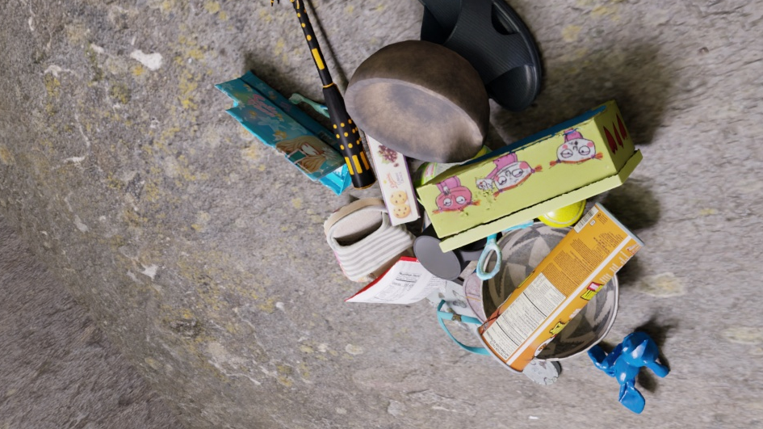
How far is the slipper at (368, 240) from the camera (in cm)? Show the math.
Opposite edges: (344, 275), (405, 227)
Physical size across the line of sight ≈ 11.5 cm
Size in the image = √((405 − 344)² + (275 − 227)²) = 78 px
Focal length ≈ 740 px
Distance from the camera = focal length × physical size / size in the image = 740 × 11.5 / 78 = 109.1 cm
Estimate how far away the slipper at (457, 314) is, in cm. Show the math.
Opposite edges: (432, 294), (547, 385)
Physical size across the line of sight ≈ 23.1 cm
Size in the image = √((547 − 432)² + (385 − 294)²) = 147 px
Distance from the camera = focal length × physical size / size in the image = 740 × 23.1 / 147 = 116.3 cm
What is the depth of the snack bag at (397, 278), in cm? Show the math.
Opposite edges: (346, 301), (446, 282)
Physical size across the line of sight ≈ 15.6 cm
Size in the image = √((446 − 346)² + (301 − 282)²) = 102 px
Distance from the camera = focal length × physical size / size in the image = 740 × 15.6 / 102 = 113.2 cm
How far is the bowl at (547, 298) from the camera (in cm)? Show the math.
Opposite edges: (631, 232), (509, 367)
Physical size across the line of sight ≈ 23.7 cm
Size in the image = √((631 − 509)² + (367 − 232)²) = 182 px
Distance from the camera = focal length × physical size / size in the image = 740 × 23.7 / 182 = 96.4 cm
